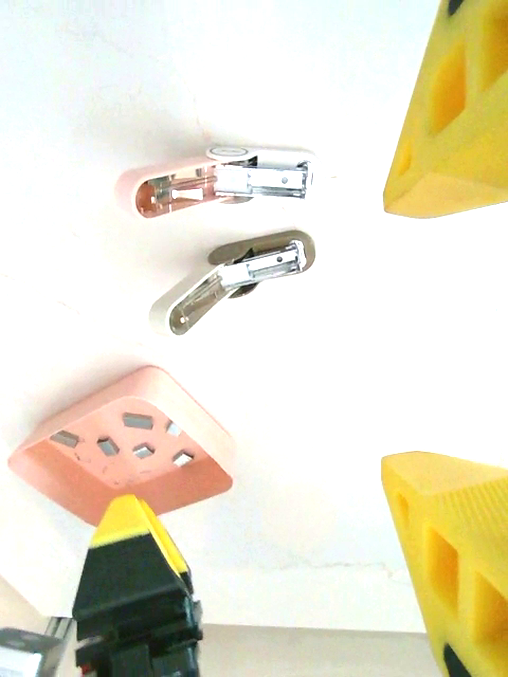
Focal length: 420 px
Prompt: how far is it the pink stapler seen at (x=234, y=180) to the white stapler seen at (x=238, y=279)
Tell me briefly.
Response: Roughly 6.0 centimetres in a straight line.

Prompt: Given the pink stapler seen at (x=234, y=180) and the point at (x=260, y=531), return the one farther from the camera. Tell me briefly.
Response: The point at (x=260, y=531) is farther.

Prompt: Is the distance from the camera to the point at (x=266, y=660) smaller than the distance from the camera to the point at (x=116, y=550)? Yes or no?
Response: No

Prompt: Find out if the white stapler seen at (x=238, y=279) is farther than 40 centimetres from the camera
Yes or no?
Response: No

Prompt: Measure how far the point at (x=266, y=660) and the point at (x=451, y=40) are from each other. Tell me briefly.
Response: approx 82.0 centimetres

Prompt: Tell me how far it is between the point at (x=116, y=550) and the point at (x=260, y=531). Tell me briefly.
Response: Close to 27.0 centimetres.

